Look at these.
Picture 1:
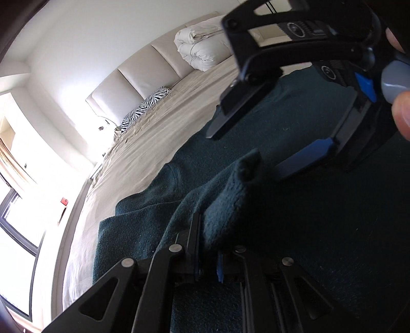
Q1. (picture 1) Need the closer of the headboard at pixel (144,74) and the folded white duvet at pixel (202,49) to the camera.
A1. folded white duvet

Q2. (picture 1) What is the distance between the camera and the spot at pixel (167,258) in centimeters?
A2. 7

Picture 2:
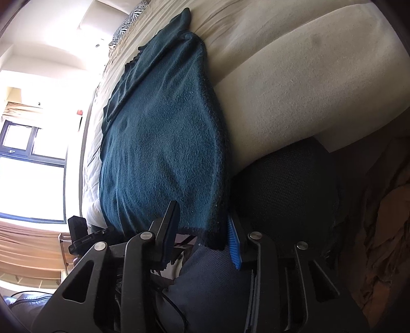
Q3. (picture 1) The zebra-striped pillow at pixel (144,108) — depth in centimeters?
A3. 134

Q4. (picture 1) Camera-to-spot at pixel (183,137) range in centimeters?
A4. 32

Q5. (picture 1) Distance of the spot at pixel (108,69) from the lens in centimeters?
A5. 134

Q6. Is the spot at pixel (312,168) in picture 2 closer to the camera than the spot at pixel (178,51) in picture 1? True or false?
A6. true

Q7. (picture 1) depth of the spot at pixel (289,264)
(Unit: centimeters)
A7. 6

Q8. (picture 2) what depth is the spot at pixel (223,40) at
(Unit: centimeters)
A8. 19

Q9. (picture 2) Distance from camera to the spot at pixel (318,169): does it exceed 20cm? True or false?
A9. false

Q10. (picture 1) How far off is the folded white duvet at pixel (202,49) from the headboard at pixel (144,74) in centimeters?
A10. 85

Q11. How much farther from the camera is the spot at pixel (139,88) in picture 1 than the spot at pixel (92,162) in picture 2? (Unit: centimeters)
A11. 89

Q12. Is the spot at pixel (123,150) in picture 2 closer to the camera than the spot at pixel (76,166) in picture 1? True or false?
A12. true

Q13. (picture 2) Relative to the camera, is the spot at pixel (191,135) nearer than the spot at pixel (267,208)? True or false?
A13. false

